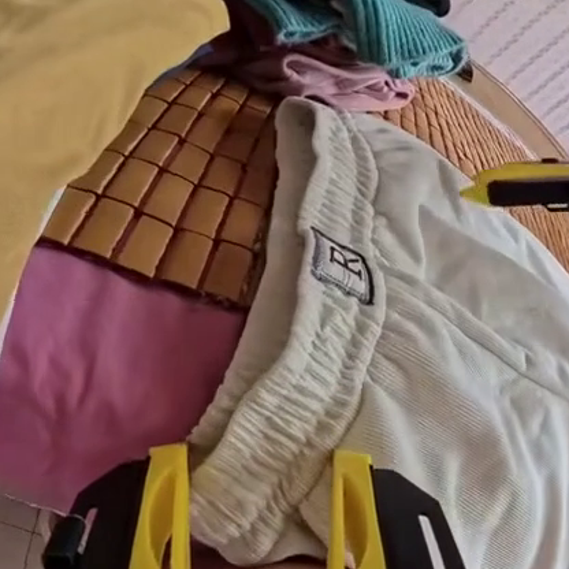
direct distance the surface at 38,426–the surface at 229,200: 15.5 cm
direct distance the surface at 242,159–the surface at 92,417: 18.4 cm
direct distance the surface at 48,297–the surface at 142,338: 4.7 cm
depth reading for the surface at 142,338: 16.2 cm
shallower of the surface at 229,200 and the surface at 92,417: The surface at 92,417
camera proximity the surface at 242,159 vs the surface at 95,449: The surface at 95,449
farther object (the surface at 38,426 | the surface at 48,297): The surface at 48,297
